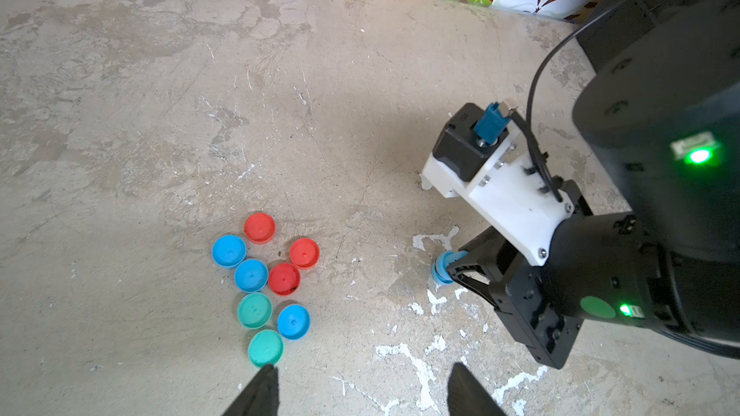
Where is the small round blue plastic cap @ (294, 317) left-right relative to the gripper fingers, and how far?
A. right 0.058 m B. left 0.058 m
B.
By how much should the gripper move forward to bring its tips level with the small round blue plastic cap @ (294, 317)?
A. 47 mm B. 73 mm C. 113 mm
C.
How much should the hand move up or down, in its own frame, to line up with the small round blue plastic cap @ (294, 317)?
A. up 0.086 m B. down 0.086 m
B.
